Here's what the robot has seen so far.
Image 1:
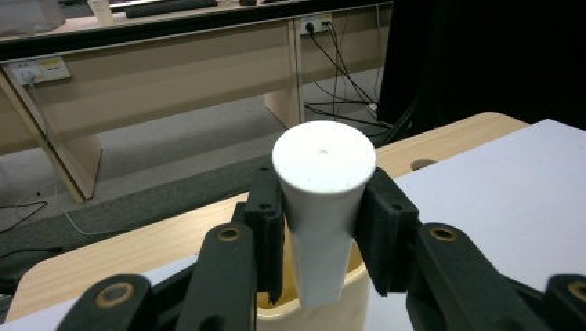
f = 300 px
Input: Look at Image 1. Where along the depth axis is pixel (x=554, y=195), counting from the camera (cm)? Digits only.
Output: 36.2
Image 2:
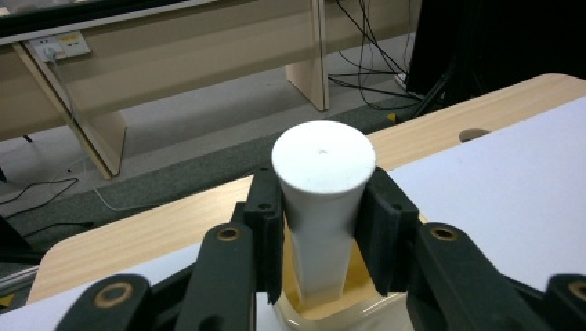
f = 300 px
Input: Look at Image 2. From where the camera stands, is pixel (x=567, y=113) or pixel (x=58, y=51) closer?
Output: pixel (x=567, y=113)
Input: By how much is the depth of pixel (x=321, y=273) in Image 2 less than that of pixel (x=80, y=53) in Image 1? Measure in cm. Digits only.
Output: 109.4
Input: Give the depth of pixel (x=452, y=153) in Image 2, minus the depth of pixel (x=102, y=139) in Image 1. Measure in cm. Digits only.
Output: -168.9
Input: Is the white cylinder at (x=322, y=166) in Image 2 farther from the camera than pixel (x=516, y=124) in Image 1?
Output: No
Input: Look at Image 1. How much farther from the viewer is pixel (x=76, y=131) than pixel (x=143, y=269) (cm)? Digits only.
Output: 102.6
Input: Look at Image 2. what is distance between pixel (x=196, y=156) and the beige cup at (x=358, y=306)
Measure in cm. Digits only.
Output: 157.9
